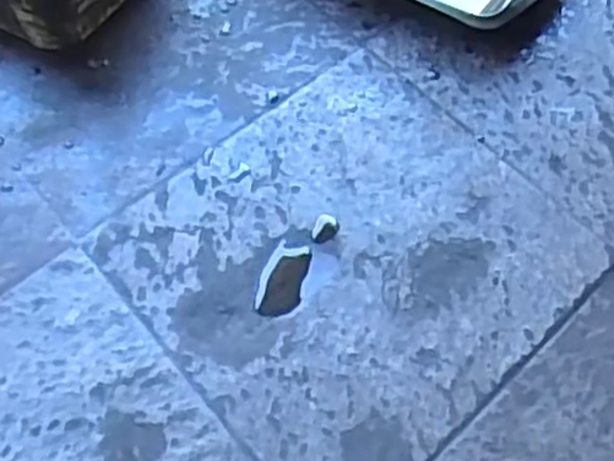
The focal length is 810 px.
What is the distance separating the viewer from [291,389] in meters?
0.574

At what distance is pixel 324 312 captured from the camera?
59.7 centimetres

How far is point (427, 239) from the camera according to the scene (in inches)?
24.33

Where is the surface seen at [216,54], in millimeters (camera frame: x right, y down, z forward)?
(-80, -158, 719)

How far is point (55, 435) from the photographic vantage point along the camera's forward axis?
57.2 cm

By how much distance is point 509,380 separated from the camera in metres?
0.566

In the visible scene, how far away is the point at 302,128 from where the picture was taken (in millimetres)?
673

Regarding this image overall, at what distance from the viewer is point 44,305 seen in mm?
617

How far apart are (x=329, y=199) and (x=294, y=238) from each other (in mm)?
43

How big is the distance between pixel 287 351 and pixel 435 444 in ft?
0.394

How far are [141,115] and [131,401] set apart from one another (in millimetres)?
241

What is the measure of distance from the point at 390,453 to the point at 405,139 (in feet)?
0.820

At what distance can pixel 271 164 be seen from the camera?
0.659m

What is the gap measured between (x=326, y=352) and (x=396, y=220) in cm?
11.7

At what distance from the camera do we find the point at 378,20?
0.722 metres

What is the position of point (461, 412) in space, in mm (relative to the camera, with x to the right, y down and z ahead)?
(106, 122, 558)

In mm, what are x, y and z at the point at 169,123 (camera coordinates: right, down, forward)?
(-114, -91, 685)
